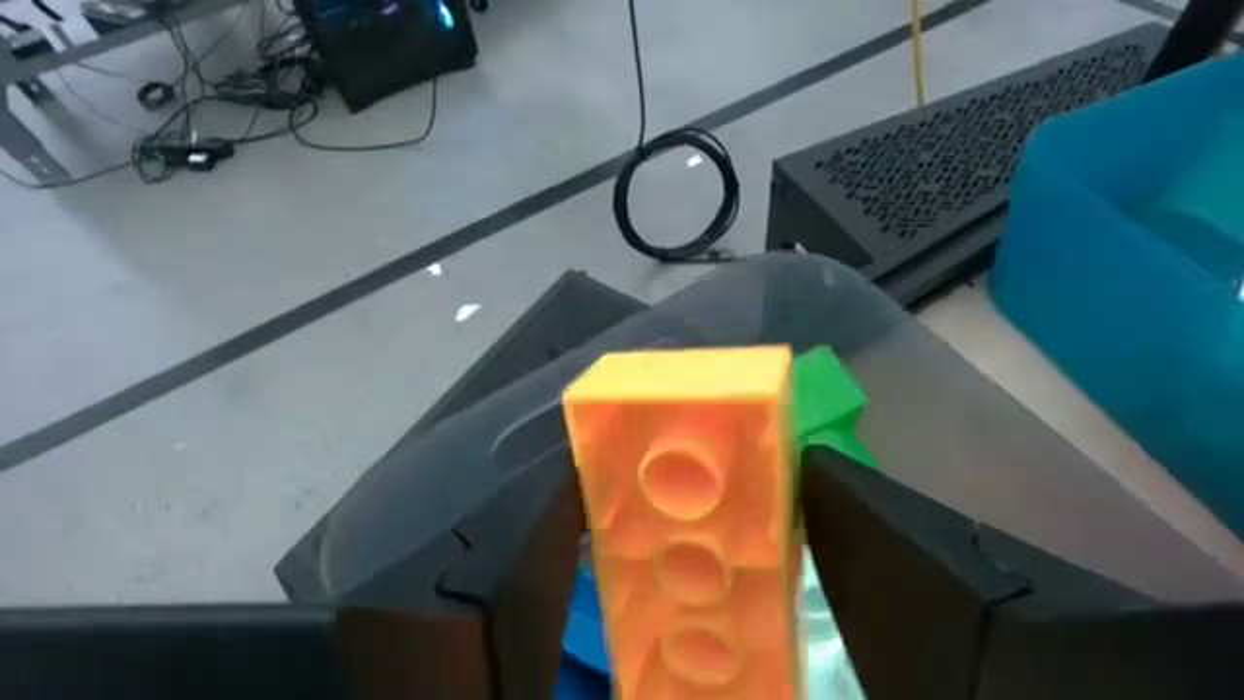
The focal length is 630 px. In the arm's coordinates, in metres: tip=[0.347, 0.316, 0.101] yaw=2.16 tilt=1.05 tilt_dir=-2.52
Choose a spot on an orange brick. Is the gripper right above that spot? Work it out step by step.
Orange brick: pixel (679, 485)
Spot straight below the gripper: (685, 466)
Offset right in the picture: about -0.002 m
Offset up in the picture: about -0.011 m
Picture right, in the arm's axes = (cos(yaw), sin(yaw)) = (cos(2.16), sin(2.16)) = (-0.556, 0.831)
Picture up, in the arm's axes = (-sin(yaw), cos(yaw)) = (-0.831, -0.556)
Move = offset right * picture right + offset up * picture up = -0.002 * (-0.556, 0.831) + (-0.011) * (-0.831, -0.556) = (0.010, 0.004) m
Goal = tip + move = (0.347, 0.316) + (0.010, 0.004) = (0.357, 0.320) m
Distance to move = sqrt(0.010^2 + 0.004^2) = 0.011 m
Lined up (within 0.02 m)? 0.011 < 0.02, so yes
